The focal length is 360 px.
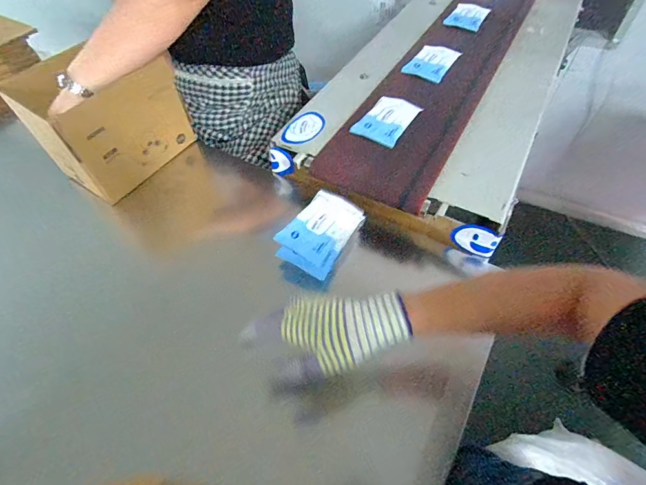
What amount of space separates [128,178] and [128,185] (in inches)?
0.66

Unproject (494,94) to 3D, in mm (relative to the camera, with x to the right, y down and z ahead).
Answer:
(384, -332, 816)

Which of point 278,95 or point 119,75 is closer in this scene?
point 119,75

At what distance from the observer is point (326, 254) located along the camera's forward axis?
22.48 inches

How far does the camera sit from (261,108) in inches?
36.26

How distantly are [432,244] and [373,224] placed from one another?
0.114 metres

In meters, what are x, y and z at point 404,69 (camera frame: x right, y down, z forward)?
(0.188, -0.398, 0.840)

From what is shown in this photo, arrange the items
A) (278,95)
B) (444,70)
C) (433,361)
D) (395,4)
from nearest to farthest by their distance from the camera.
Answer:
(433,361) < (444,70) < (278,95) < (395,4)

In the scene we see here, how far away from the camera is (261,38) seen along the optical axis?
0.893 meters

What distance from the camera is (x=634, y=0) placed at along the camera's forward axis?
4.644ft

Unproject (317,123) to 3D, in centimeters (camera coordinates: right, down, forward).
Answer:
(-1.1, -23.3, 71.3)

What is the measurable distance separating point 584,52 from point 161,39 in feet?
5.429

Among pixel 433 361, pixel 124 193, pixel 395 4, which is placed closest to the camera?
pixel 433 361

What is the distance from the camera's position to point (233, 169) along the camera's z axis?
0.935m

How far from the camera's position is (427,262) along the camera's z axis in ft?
2.245

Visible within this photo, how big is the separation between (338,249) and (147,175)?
45.1cm

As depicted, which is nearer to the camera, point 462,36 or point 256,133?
point 256,133

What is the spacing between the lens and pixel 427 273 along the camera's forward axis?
2.268ft

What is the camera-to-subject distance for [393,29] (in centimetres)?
107.2

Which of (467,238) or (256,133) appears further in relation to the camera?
(256,133)

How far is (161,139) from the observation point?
738 mm

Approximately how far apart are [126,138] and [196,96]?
11.67 inches

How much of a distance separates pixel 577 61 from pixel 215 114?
61.87 inches
